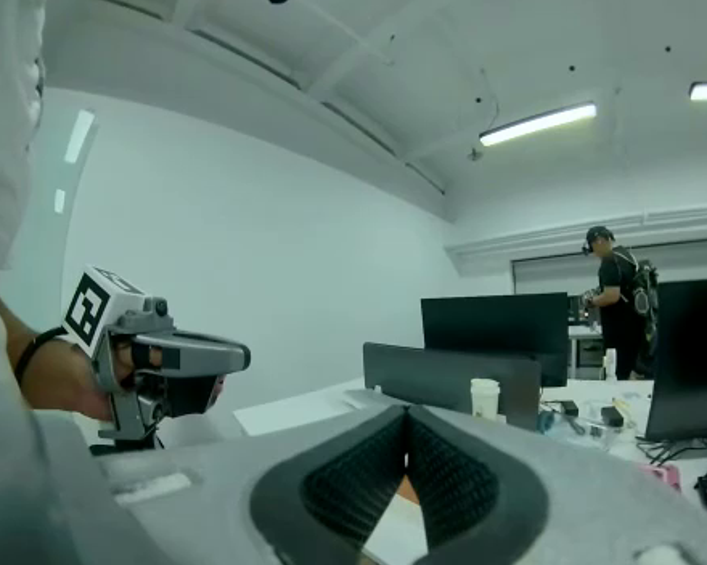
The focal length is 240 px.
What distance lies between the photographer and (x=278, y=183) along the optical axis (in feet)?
6.611

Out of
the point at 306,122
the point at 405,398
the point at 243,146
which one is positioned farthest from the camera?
the point at 306,122

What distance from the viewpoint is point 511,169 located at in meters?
3.135

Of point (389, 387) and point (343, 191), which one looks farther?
point (343, 191)

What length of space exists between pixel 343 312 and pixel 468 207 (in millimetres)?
2965

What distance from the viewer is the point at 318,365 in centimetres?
206.1

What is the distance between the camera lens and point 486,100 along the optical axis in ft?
7.069

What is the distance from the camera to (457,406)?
31.50 inches

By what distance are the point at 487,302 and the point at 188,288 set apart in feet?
5.803

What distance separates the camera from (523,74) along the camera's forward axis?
1646 mm

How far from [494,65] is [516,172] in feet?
6.296

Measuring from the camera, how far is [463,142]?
2.931m

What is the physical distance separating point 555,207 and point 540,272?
42.06 inches

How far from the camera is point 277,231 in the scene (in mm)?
1969

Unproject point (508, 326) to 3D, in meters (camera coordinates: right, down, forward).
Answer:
(0.597, 0.178, 0.809)

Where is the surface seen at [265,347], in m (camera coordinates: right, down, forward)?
(-0.669, 0.484, 1.813)

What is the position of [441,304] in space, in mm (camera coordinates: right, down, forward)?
(387, 99, 1026)

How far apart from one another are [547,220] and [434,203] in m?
1.835

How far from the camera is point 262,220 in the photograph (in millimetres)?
1901

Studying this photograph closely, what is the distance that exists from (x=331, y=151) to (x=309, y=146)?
0.288 meters

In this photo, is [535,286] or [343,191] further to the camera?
[535,286]

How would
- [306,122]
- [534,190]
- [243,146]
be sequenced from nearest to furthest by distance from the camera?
[243,146], [306,122], [534,190]
